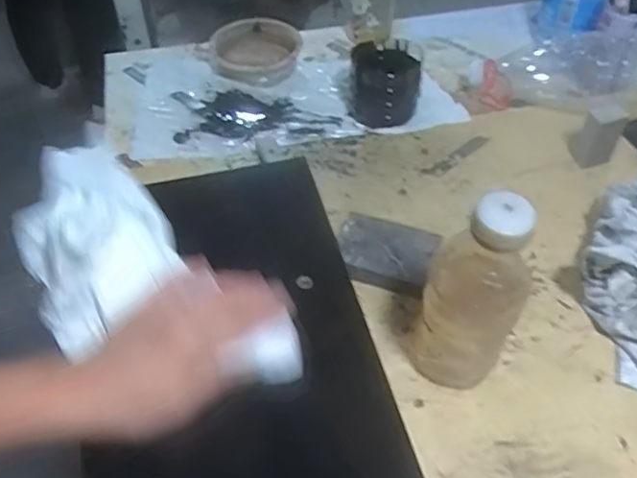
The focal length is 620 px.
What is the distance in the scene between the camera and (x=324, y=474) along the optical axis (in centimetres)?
45.2

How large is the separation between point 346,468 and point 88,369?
198 mm

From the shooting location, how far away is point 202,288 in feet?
1.50

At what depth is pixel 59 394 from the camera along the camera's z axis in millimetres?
382

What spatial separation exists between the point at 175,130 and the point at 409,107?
0.31 metres

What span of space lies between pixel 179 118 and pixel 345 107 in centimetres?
22.4

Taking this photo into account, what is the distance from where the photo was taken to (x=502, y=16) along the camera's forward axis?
0.99 m

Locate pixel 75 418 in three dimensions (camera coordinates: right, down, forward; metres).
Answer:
(-0.151, 0.111, 0.380)

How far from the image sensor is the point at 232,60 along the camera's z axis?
35.15 inches

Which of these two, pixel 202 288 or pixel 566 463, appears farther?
pixel 566 463

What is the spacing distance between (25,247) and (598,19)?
2.405 feet

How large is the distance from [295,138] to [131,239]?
0.36 meters

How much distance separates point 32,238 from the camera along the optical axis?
43.9 cm

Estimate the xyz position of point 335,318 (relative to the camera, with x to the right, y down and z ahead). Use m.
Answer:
(0.012, 0.059, 0.468)

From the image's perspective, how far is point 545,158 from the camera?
2.472 ft

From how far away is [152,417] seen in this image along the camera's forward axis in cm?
40.1

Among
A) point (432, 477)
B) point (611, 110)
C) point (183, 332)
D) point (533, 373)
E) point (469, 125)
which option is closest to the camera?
point (183, 332)

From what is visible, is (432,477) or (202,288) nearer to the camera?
(202,288)

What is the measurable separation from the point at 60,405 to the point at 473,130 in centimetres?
59.3

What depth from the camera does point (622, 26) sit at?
0.78 m

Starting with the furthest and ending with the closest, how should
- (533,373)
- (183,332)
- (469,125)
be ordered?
(469,125), (533,373), (183,332)

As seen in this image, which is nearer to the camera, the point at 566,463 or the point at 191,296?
the point at 191,296

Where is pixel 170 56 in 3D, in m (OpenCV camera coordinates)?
(-0.219, -0.270, 0.921)
